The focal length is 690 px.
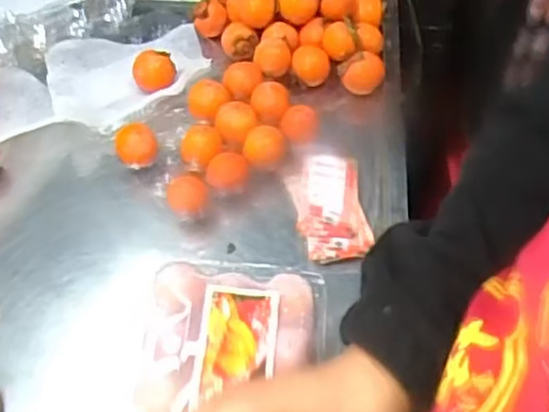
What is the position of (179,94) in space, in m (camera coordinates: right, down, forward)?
(-0.103, -0.121, 0.738)

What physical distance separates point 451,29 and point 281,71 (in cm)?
31.0

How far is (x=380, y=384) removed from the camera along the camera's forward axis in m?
0.369

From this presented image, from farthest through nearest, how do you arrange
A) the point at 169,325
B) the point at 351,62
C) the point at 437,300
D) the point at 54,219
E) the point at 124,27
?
the point at 124,27, the point at 351,62, the point at 54,219, the point at 169,325, the point at 437,300

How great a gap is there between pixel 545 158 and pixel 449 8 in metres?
0.601

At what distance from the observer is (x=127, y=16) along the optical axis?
81.9 centimetres

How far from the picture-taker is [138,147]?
2.261 ft

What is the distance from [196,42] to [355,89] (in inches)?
7.69

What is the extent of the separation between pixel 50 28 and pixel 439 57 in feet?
1.703

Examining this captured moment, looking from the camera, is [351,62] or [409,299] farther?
[351,62]

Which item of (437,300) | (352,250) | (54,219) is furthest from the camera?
(54,219)

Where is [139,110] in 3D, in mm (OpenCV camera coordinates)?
(-147, -104, 744)

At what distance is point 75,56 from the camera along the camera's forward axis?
78.1 centimetres

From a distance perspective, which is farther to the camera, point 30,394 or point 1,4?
point 1,4

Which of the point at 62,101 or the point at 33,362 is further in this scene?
the point at 62,101

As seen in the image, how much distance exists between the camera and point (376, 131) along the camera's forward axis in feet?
2.494

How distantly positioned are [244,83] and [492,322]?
0.485m

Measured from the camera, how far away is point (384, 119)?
0.762m

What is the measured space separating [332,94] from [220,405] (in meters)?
0.484

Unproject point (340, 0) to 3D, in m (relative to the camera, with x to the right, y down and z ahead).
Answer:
(0.074, -0.231, 0.773)

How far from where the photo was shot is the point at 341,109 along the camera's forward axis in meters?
0.775

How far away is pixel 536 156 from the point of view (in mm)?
388

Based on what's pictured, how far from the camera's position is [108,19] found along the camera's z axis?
0.829 metres
